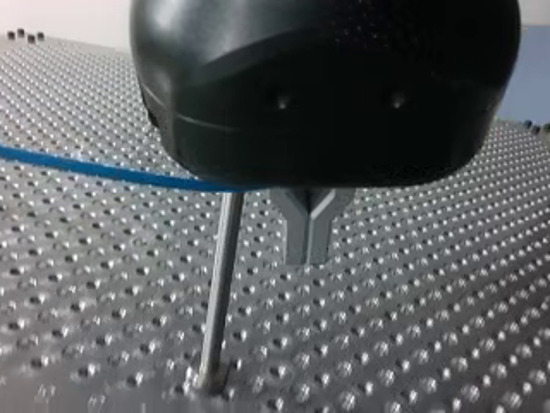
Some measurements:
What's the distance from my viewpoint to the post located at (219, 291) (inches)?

Approx. 8.0 in

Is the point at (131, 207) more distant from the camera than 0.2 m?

Yes

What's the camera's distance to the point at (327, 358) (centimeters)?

Approx. 24.9 cm

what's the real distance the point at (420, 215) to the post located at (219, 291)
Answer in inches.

Approx. 10.3 in

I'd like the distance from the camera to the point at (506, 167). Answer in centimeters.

Approx. 58.6 cm

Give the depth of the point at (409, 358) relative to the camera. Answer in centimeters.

Approx. 26.0 cm

